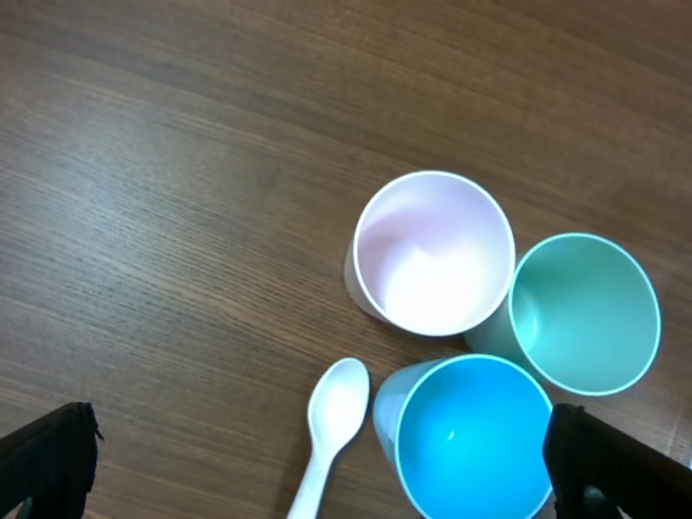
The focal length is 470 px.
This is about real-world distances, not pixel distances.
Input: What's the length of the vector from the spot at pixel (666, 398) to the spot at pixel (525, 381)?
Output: 6.6 inches
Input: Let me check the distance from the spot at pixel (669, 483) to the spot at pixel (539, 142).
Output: 11.8 inches
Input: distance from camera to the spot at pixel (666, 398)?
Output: 12.3 inches
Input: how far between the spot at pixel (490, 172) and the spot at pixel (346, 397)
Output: 6.9 inches
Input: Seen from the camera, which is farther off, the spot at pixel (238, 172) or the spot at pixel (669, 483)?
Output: The spot at pixel (238, 172)
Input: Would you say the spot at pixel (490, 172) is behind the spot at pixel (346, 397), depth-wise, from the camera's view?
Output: Yep
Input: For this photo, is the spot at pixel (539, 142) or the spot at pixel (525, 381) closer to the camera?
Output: The spot at pixel (525, 381)
